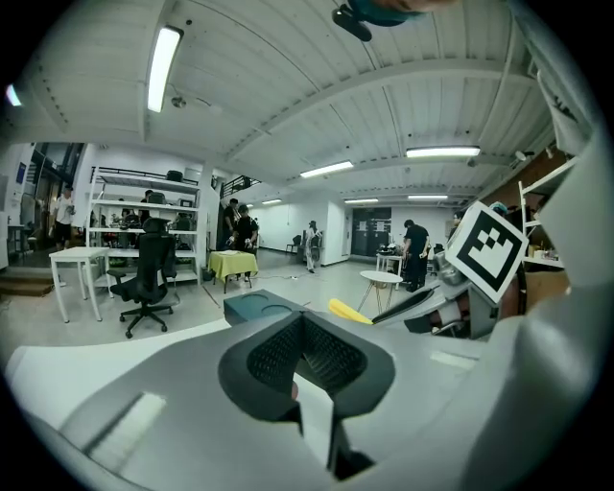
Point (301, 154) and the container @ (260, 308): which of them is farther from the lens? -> Point (301, 154).
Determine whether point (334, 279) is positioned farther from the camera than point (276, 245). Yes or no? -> No.
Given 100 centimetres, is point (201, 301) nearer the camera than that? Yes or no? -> No.
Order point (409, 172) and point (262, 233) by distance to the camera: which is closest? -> Point (409, 172).
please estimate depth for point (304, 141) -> 245 centimetres.
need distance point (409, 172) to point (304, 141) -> 277 centimetres.
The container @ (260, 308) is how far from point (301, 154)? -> 337 centimetres.
